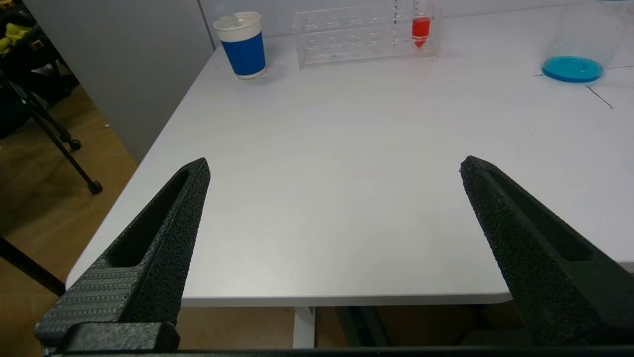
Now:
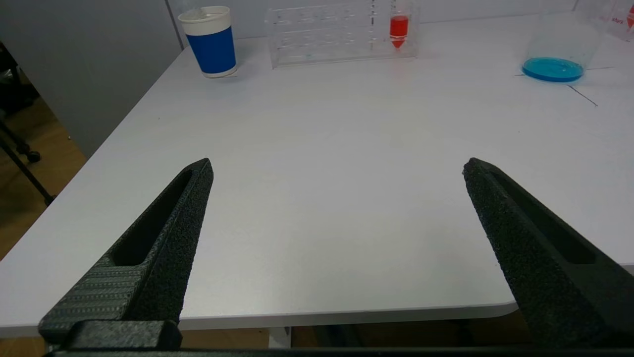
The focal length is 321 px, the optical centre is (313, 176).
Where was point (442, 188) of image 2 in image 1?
[454, 188]
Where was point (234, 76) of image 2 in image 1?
[264, 77]
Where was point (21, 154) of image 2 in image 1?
[64, 143]
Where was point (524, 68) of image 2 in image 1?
[543, 68]
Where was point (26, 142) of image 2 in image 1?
[68, 131]
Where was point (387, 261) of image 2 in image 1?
[403, 253]
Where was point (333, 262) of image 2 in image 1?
[356, 253]
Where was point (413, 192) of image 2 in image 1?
[428, 192]
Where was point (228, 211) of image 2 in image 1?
[265, 207]
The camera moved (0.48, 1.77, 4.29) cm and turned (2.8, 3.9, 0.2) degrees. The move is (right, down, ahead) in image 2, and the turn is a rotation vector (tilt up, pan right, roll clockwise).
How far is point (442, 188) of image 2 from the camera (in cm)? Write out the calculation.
Match in image 1: (454, 188)
Lens distortion: small
With the camera's turn undone = (454, 188) rotated by (-2.8, -3.9, -0.2) degrees = (429, 203)
Parallax in y = 203 - 188 = 15 px
Pixels from centre = 203 - 176 = 27 px
Depth = (focal length * move down - pixels from centre * move ahead) / parallax = (321 * 1.77 - 27 * 4.29) / 15 = (568.17 - 115.83) / 15 = 452.34 / 15 = 30.2 cm
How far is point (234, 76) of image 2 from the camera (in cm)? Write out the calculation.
Match in image 1: (264, 77)
Lens distortion: small
With the camera's turn undone = (264, 77) rotated by (-2.8, -3.9, -0.2) degrees = (242, 93)
Parallax in y = 93 - 76 = 17 px
Pixels from centre = 93 - 176 = -83 px
Depth = (focal length * move down - pixels from centre * move ahead) / parallax = (321 * 1.77 - (-83) * 4.29) / 17 = (568.17 - (-356.07)) / 17 = 924.24 / 17 = 54.4 cm
